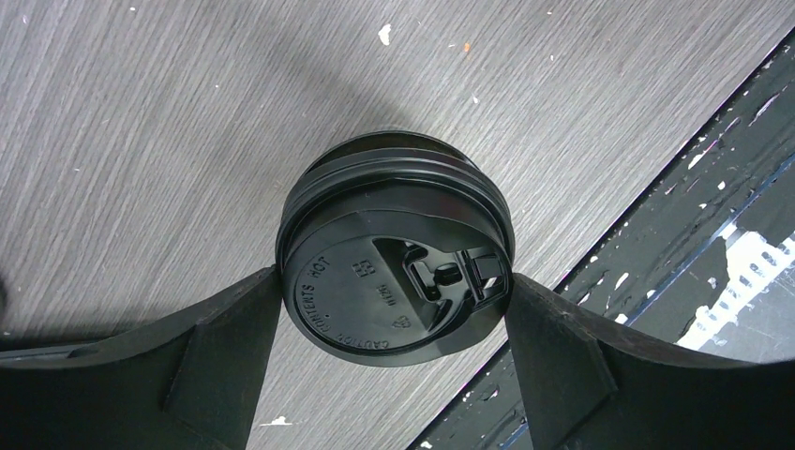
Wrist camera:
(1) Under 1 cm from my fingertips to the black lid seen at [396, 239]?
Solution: no
